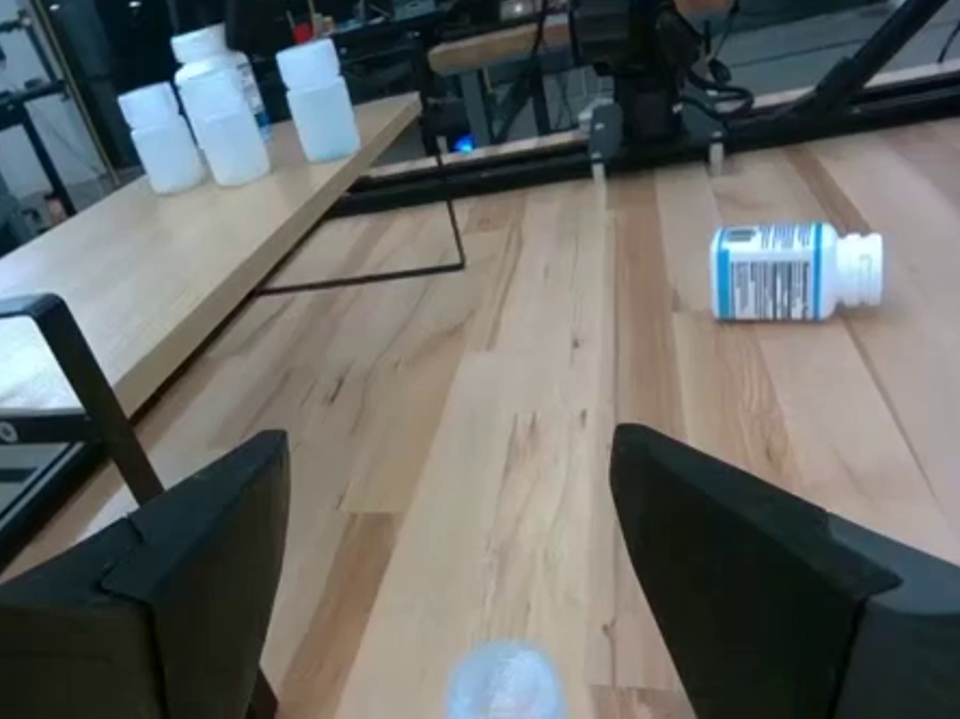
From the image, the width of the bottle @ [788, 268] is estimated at 2 inches.
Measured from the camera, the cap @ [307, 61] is 15 inches away.
